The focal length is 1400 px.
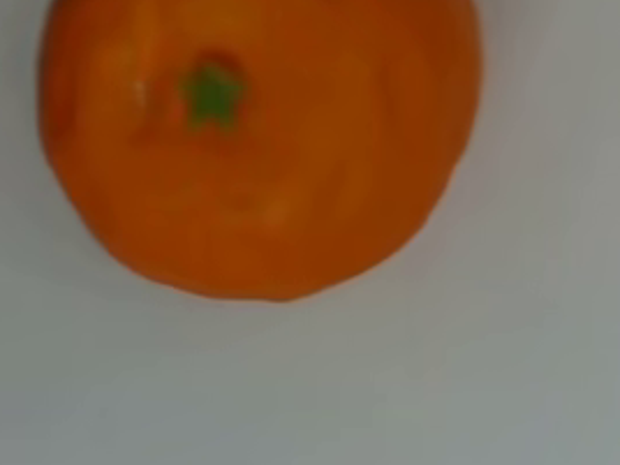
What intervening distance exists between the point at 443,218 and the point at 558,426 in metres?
0.05

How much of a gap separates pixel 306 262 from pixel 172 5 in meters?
0.04

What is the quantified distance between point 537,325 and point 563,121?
0.04 metres

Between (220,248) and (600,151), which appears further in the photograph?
(600,151)

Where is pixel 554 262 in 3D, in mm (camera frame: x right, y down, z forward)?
(47, 6, 267)

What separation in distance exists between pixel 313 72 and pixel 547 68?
0.07 metres

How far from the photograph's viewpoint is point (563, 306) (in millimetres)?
268

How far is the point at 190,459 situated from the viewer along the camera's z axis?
0.938 ft

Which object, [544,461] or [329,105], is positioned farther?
[544,461]

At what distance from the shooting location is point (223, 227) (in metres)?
0.22

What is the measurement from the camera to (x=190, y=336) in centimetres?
28.2

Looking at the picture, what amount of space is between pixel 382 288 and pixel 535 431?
1.63 inches

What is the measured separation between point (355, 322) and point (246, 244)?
0.200 feet

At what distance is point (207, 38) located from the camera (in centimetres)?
21.4

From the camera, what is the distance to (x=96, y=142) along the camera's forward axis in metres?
0.22

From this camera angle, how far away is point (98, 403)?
0.29 metres

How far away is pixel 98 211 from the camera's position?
225mm

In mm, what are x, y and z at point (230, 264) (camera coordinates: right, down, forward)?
(-13, 5, 222)

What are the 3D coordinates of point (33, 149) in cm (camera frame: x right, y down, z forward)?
(-5.4, -1.6, 28.1)

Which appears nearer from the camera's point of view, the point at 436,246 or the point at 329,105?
the point at 329,105

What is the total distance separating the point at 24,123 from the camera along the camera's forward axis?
11.04 inches
